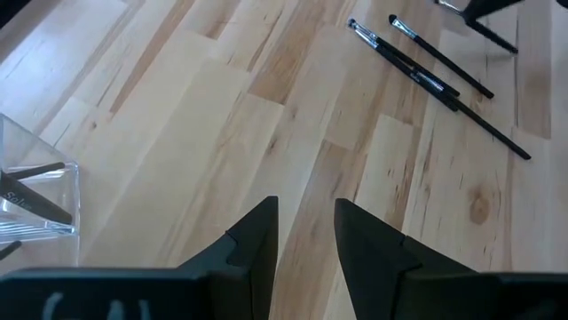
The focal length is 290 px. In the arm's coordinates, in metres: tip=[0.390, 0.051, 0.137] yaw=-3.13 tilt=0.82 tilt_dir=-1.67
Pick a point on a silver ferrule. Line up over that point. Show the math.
Silver ferrule: pixel (397, 23)
Spot straight below the gripper: (281, 260)
Error right in the picture ~ 0.128 m
Error up in the picture ~ 0.255 m
Picture right, in the arm's axes = (cos(yaw), sin(yaw)) = (cos(-3.13), sin(-3.13)) = (-1.000, -0.012)
Picture up, in the arm's axes = (-sin(yaw), cos(yaw)) = (0.012, -1.000)
Move = error right * picture right + error up * picture up = 0.128 * (-1.000, -0.012) + 0.255 * (0.012, -1.000) = (-0.125, -0.257) m
New position = tip + move = (0.390, 0.051) + (-0.125, -0.257) = (0.265, -0.206) m
Distance to move = sqrt((-0.125)**2 + (-0.257)**2) = 0.286 m
Lined up before the move (within 0.02 m)? 0.286 >= 0.02, so no
